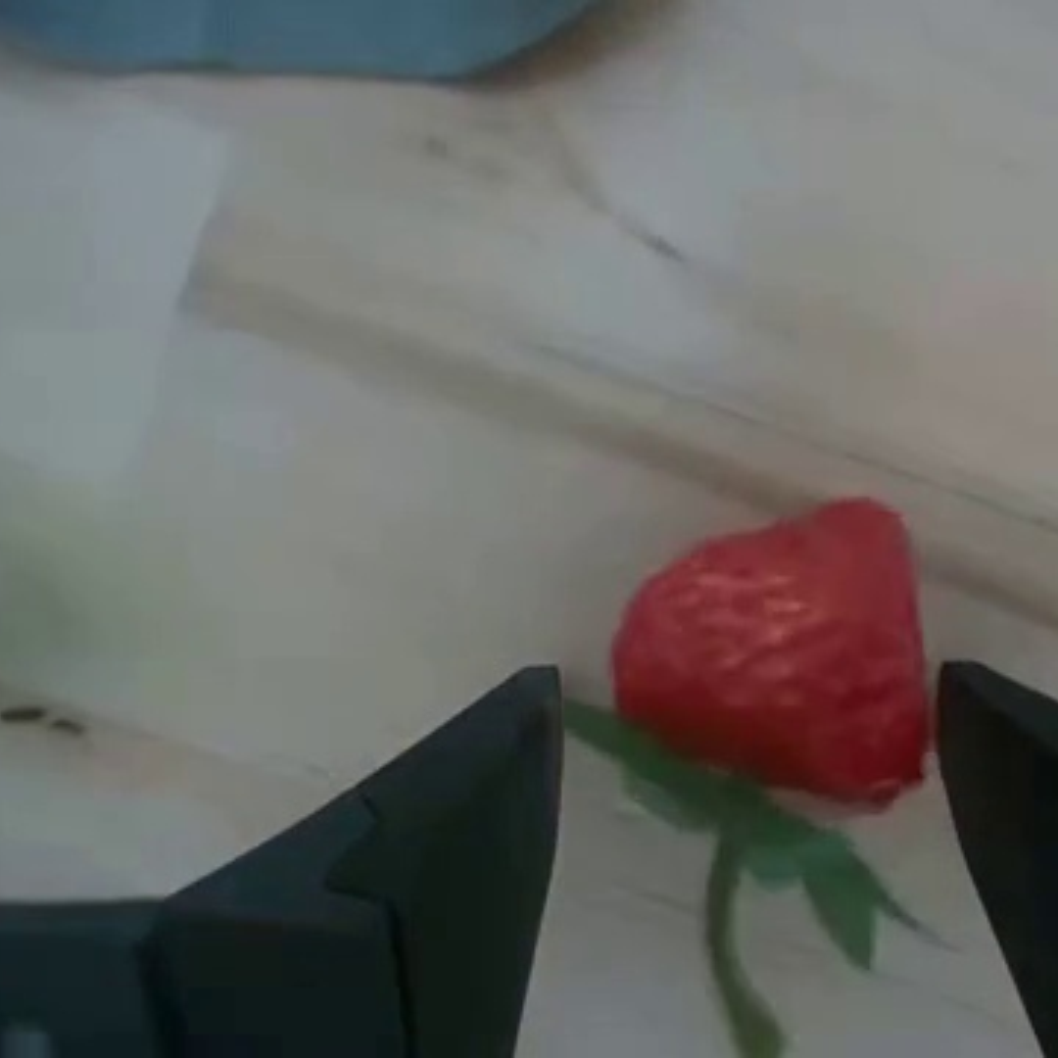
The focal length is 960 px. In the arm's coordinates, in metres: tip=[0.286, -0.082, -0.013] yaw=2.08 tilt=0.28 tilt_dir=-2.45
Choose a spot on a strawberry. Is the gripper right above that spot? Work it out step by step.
Strawberry: at (780, 653)
Going straight down, the gripper lands at: (753, 698)
Gap right in the image ≈ 0.002 m
Gap up in the image ≈ 0.008 m
Image right, in the arm's axes = (cos(yaw), sin(yaw)) = (cos(2.08), sin(2.08)) = (-0.487, 0.873)
Image up, in the arm's axes = (-sin(yaw), cos(yaw)) = (-0.873, -0.487)
Move = gap right * image right + gap up * image up = 0.002 * (-0.487, 0.873) + 0.008 * (-0.873, -0.487) = (-0.008, -0.002) m
Target = tip + move = (0.286, -0.082) + (-0.008, -0.002) = (0.278, -0.084) m
Length of the move = sqrt((-0.008)^2 + (-0.002)^2) = 0.008 m
Lined up (within 0.02 m)? 0.008 < 0.02, so yes
